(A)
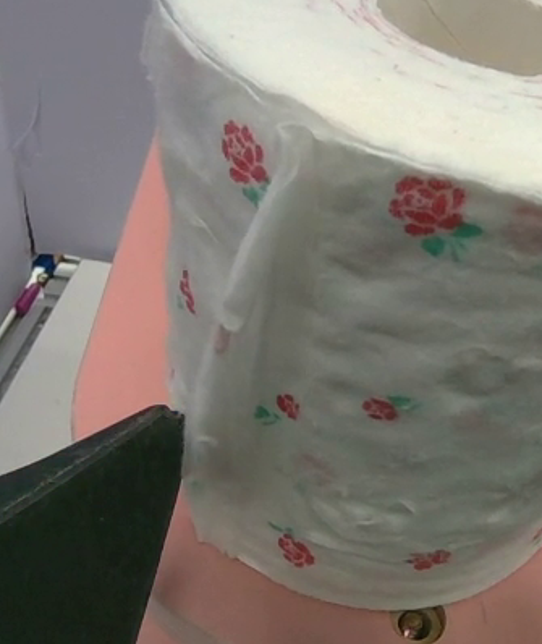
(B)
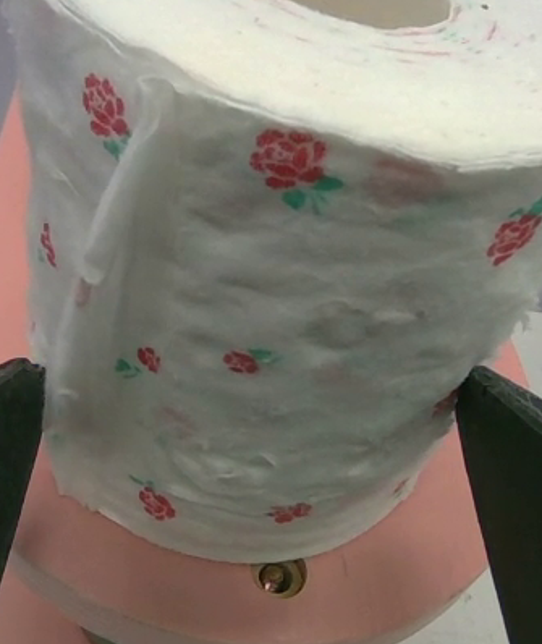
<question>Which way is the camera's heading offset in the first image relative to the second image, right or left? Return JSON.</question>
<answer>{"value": "left"}</answer>
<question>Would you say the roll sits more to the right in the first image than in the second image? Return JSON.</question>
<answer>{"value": "yes"}</answer>
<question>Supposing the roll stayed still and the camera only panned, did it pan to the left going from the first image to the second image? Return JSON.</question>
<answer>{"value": "no"}</answer>
